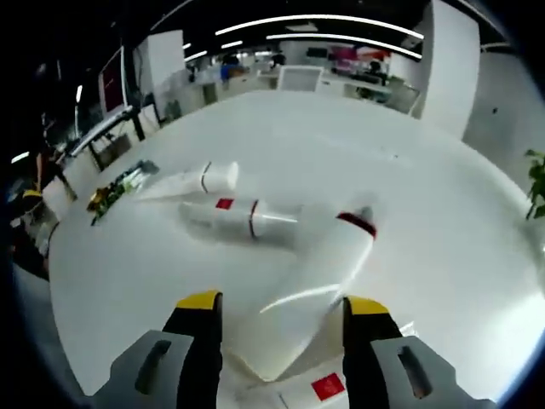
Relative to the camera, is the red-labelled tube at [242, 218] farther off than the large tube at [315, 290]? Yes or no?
Yes

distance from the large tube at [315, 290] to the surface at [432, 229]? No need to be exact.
Approx. 18 cm

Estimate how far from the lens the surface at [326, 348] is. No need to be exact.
Approx. 10 cm

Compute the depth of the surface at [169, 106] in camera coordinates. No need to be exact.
Approx. 273 cm

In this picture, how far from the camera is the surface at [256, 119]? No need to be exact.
Approx. 42 cm

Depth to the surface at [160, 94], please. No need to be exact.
Approx. 249 cm

